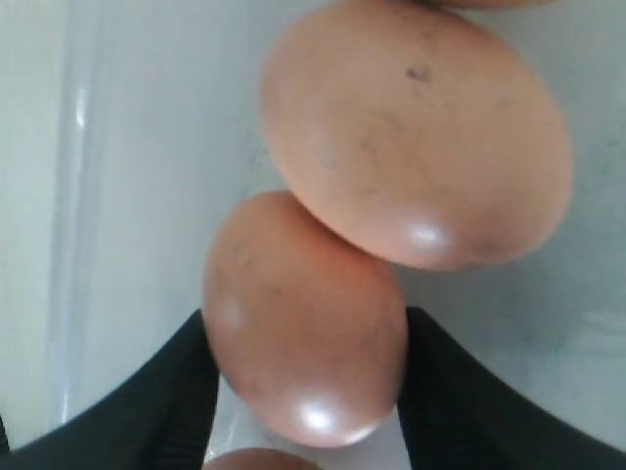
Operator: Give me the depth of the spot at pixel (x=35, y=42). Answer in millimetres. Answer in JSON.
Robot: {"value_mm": 156}
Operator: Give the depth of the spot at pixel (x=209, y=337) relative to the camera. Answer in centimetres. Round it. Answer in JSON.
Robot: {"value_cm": 10}
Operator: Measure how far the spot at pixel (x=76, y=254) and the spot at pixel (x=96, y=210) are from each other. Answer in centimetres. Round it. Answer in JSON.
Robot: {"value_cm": 2}
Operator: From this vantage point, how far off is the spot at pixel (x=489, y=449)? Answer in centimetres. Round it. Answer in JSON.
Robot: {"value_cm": 7}
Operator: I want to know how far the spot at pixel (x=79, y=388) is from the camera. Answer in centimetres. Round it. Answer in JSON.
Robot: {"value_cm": 19}
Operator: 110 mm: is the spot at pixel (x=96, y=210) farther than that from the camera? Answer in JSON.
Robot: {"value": true}
